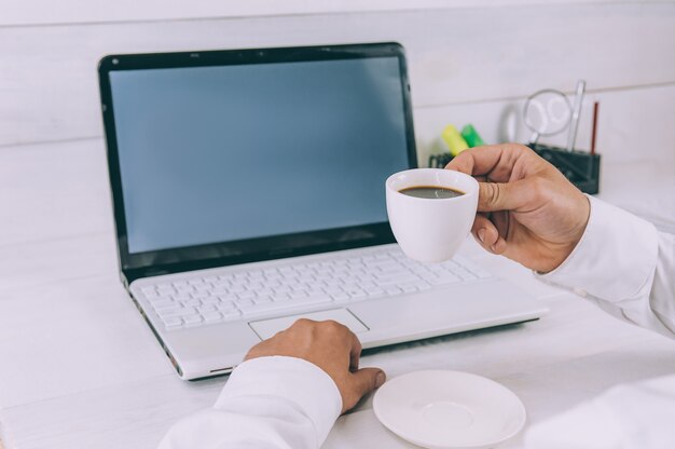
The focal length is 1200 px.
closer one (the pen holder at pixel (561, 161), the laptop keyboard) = the laptop keyboard
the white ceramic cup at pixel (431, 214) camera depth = 956 millimeters
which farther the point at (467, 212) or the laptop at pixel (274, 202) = the laptop at pixel (274, 202)
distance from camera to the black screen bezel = 1237 millimeters
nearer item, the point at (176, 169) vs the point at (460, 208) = the point at (460, 208)
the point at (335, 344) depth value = 993 millimeters
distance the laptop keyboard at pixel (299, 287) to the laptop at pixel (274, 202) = 126 millimeters
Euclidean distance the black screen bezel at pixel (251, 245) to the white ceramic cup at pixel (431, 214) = 326 millimeters
